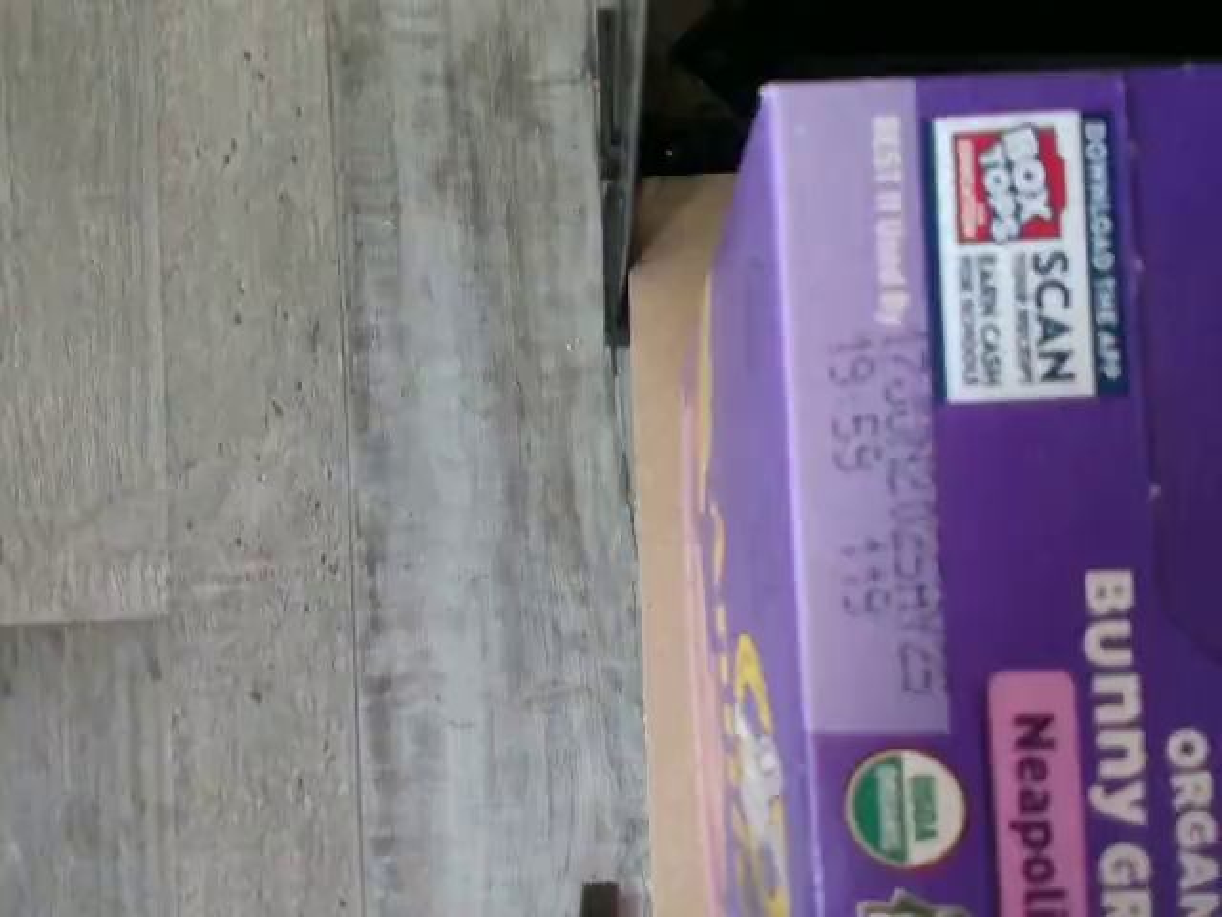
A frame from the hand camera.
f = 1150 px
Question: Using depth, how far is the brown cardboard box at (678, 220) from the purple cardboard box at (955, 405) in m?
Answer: 0.215

